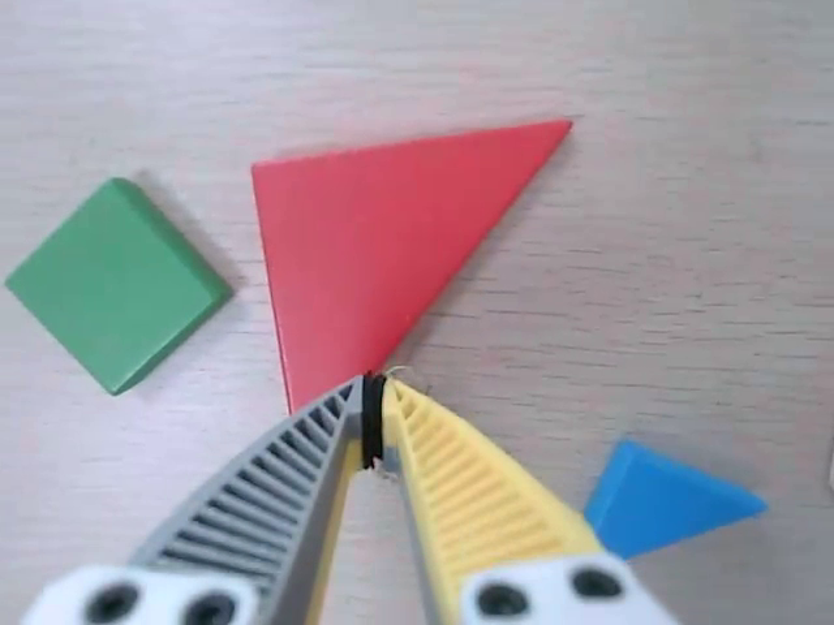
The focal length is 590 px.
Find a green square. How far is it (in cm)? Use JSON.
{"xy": [115, 284], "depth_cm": 13.3}
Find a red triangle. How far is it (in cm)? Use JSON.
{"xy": [378, 241], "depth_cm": 13.2}
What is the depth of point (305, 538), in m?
0.084
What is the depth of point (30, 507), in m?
0.149
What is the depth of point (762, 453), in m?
0.141
